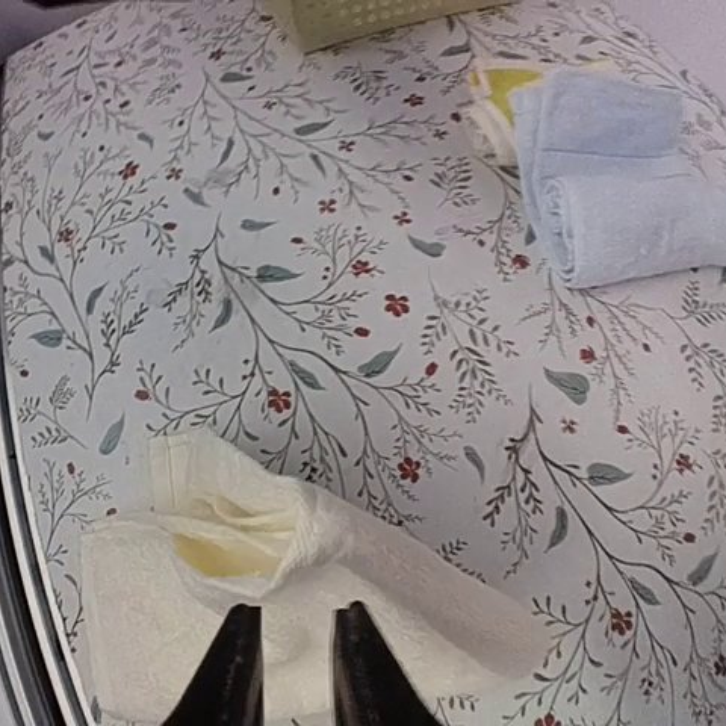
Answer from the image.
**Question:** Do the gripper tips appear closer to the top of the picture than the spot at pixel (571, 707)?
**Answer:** Yes

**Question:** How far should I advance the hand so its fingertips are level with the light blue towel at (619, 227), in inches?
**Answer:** 8 in

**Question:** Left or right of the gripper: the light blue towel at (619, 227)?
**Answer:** Right

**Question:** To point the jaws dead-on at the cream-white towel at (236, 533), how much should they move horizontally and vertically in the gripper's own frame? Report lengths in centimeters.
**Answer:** Left by 3 cm and down by 12 cm

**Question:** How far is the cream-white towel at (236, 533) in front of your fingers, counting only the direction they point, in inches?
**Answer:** 6 in

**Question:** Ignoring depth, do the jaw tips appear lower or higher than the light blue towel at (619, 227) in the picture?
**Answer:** Lower

